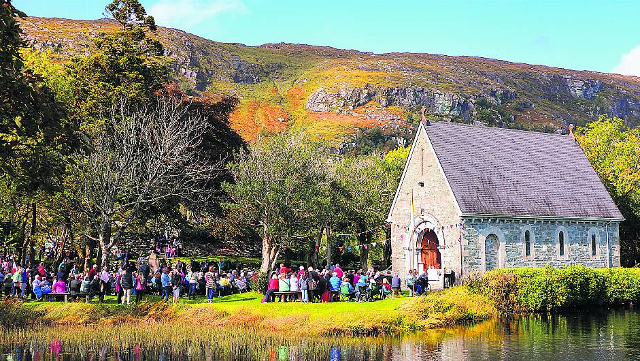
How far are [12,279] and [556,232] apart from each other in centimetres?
2891

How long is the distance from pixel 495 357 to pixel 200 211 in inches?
1050

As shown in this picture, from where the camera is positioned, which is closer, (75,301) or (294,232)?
(75,301)

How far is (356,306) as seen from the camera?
85.7 ft

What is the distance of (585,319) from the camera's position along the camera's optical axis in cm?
2658

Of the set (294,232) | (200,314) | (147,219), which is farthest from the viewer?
(147,219)

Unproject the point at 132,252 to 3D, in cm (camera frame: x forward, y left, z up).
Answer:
(4366, 1309, -500)

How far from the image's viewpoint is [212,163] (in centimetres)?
4219

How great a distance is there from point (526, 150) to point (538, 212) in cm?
523

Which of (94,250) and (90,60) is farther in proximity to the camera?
(94,250)

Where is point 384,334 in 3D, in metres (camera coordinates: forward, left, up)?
(22.97, -2.37, -5.63)

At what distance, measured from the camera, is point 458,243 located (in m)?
33.7

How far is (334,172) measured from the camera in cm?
4653

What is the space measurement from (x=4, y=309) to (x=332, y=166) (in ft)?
93.9

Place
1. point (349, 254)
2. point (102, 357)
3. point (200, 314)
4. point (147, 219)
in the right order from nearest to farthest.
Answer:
1. point (102, 357)
2. point (200, 314)
3. point (147, 219)
4. point (349, 254)

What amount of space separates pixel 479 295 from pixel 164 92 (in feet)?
83.4

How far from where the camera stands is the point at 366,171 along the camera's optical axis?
159 feet

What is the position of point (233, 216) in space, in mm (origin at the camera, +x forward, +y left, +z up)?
(36406, 5024, -2077)

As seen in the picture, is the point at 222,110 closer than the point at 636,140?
Yes

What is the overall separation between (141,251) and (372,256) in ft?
62.9

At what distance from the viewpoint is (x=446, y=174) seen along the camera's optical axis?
115 ft

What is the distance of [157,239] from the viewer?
4444cm

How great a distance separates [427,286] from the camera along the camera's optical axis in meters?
31.3
